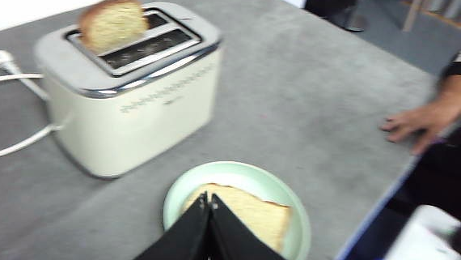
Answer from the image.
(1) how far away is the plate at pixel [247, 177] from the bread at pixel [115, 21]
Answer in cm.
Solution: The distance from the bread at pixel [115, 21] to the plate at pixel [247, 177] is 30.5 cm.
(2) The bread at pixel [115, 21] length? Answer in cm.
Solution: A ruler laid along the bread at pixel [115, 21] would read about 9.6 cm.
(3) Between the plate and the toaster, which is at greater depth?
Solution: Measured from the camera, the farther of the plate and the toaster is the plate.
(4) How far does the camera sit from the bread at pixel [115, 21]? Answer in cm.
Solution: The depth of the bread at pixel [115, 21] is 50.0 cm.
